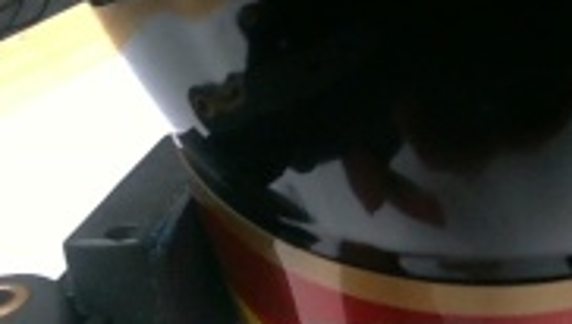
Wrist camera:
- pixel <564, 158> or pixel <99, 316> nearer to camera
= pixel <564, 158>
- For this image, determine the depth of pixel <293, 272>. (Unit: mm) Digits only.
= 72
- How far is it from pixel <121, 268> over to pixel <564, 158>, in mm? Digits only.
= 51
- How far back from the lens is pixel <353, 215>, in mm? Digits only.
= 62
- Along the viewing direction, how far away is pixel <121, 268>, in mm? Digits only.
= 81
